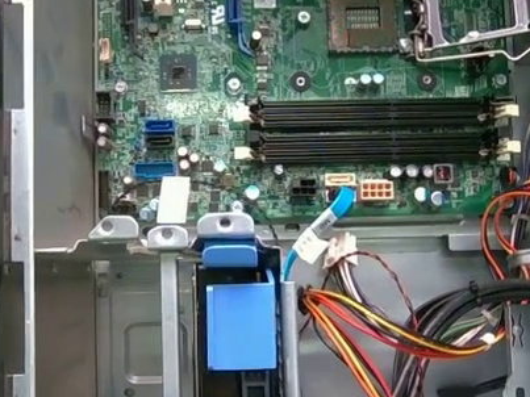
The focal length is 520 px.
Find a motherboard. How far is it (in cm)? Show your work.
Position in the image: (259, 76)
Endpoints: (97, 67), (508, 67)
Apparent span = 508 − 97 = 411 px
True span ≈ 24.7 cm
Depth = focal length × true span / apparent span = 520 × 24.7 / 411 = 31.3 cm
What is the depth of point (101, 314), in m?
0.315
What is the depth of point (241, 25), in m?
0.308
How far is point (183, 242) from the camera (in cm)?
16.1
